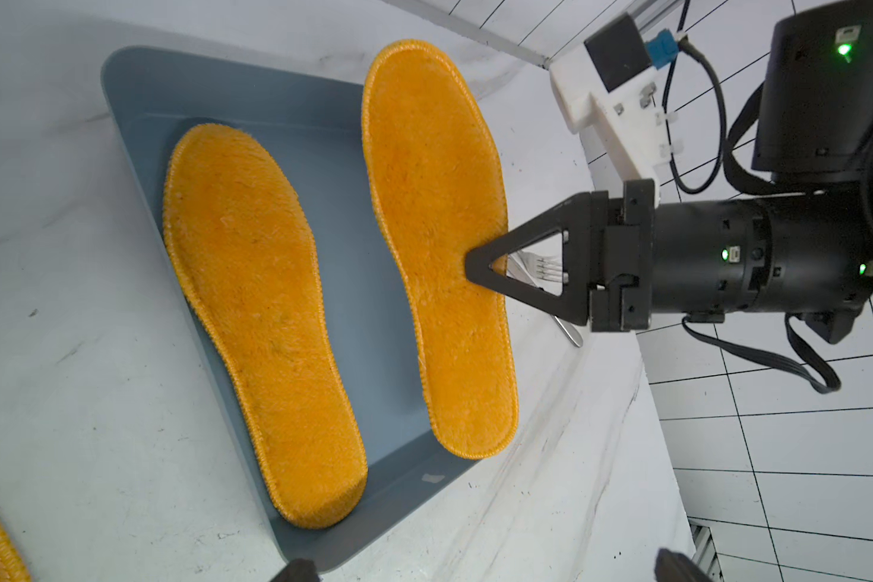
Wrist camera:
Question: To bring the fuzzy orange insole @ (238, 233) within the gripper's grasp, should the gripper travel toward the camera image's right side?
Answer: no

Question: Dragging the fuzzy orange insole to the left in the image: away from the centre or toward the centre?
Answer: away from the centre

